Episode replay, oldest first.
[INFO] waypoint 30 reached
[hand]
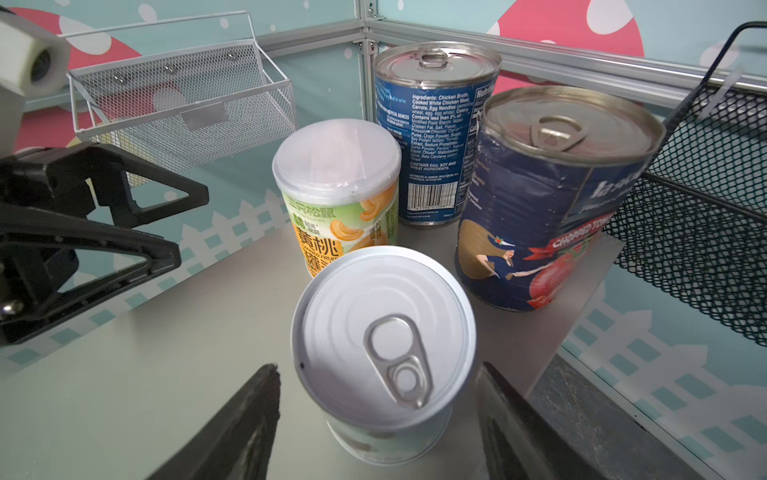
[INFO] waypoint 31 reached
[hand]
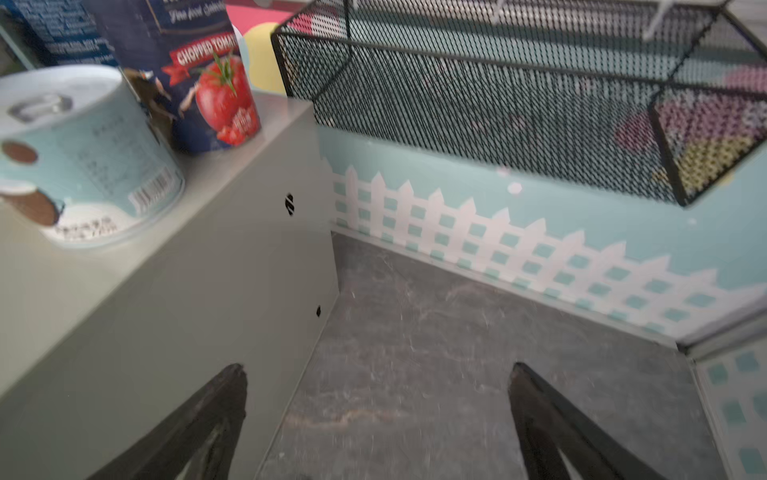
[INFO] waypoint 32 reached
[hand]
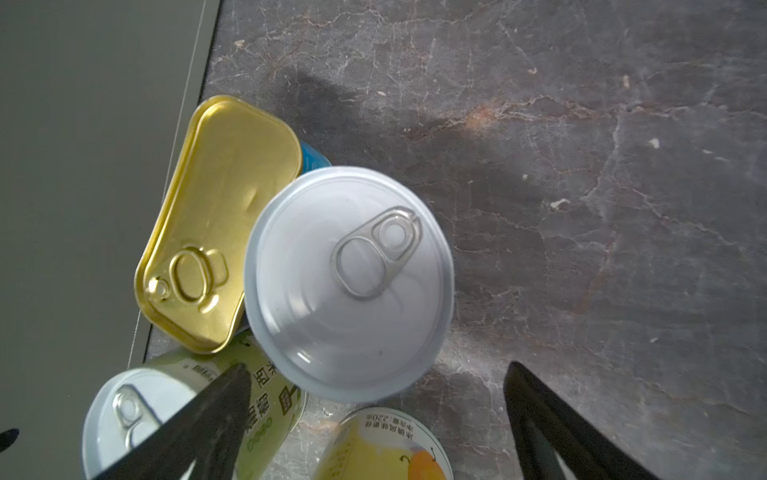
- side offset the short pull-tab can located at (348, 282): 0.8cm left
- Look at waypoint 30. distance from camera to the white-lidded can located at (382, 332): 9.3cm
